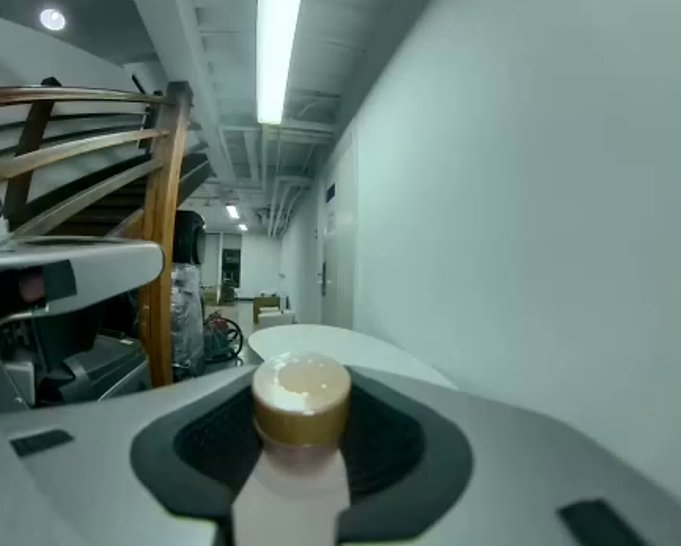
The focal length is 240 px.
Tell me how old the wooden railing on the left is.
The photo can't show the railing's age, so I can't tell.

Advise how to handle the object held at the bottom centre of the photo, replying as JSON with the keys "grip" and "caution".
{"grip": "Keep a steady, moderate hold on its sides", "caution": "Keep it upright and avoid squeezing hard, as its contents and material aren't clear"}

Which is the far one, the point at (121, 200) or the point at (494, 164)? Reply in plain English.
Given the point at (121, 200) and the point at (494, 164), the farther one from the lens is the point at (121, 200).

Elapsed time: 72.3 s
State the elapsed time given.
72.3 s

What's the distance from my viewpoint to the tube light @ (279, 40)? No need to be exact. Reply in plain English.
The camera is separated from the tube light @ (279, 40) by 717 millimeters.

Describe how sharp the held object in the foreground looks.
The held object looks soft and somewhat blurry.

